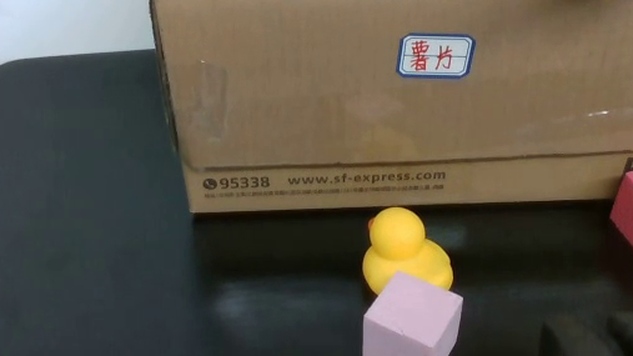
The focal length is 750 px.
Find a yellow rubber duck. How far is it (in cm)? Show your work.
Position in the image: (398, 244)
Edge pixels: (367, 252), (438, 247)
Size in the image = sqrt((438 - 367)^2 + (252 - 247)^2) = 71 px
Actual size: about 4.0 cm
Depth = focal length * actual size / size in the image = 750 * 4.0 / 71 = 42.3 cm
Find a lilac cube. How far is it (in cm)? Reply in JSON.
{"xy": [412, 319], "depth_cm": 36.9}
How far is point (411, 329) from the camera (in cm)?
36.4
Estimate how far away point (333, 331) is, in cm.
41.0
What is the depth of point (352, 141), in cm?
44.1
